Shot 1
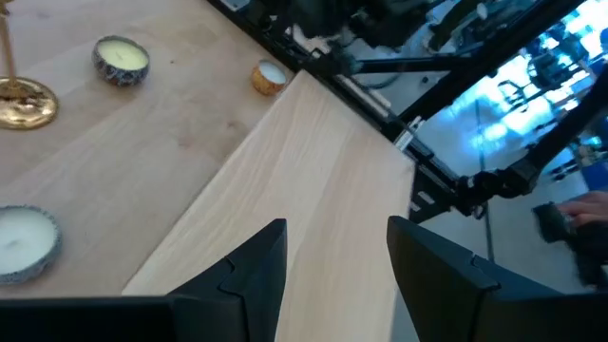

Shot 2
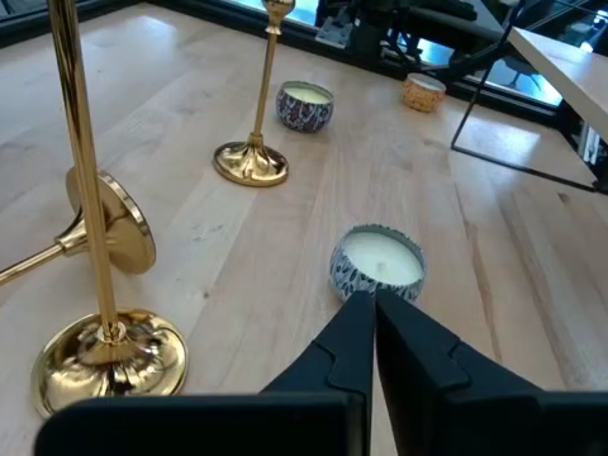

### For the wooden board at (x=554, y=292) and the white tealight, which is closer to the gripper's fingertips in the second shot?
the white tealight

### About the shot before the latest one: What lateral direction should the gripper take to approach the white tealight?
left

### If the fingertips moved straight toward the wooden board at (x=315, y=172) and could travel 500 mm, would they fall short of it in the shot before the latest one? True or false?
false

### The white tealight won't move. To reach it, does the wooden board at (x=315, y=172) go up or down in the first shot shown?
down

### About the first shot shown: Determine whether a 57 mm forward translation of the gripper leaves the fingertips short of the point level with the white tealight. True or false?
true

